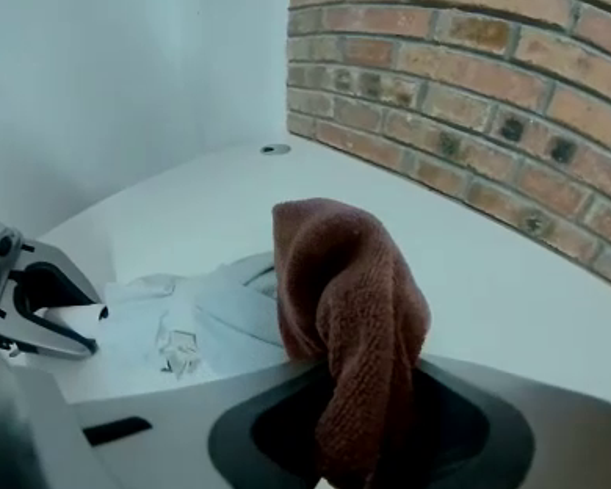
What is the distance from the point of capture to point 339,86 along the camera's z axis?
16.85 inches

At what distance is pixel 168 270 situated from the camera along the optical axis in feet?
0.94

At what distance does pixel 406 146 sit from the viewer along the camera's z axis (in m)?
0.38

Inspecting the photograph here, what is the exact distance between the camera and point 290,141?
565mm

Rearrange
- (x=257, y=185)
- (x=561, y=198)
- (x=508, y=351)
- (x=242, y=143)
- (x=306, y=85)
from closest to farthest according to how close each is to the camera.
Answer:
(x=508, y=351), (x=561, y=198), (x=257, y=185), (x=306, y=85), (x=242, y=143)

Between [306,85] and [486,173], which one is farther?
[306,85]

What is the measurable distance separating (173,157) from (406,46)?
0.50 meters

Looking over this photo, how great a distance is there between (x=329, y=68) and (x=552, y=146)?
1.412 feet

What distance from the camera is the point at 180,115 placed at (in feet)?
1.51

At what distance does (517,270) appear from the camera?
0.24m

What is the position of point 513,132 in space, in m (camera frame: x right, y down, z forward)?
(0.281, -0.164, 0.231)

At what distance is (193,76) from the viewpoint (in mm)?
430

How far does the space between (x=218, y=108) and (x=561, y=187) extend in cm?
66.4

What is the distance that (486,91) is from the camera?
235mm

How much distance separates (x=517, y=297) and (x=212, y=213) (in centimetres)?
43.5

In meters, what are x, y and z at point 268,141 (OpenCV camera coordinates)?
(-0.097, -0.248, 0.569)

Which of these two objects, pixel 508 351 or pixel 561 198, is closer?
pixel 508 351
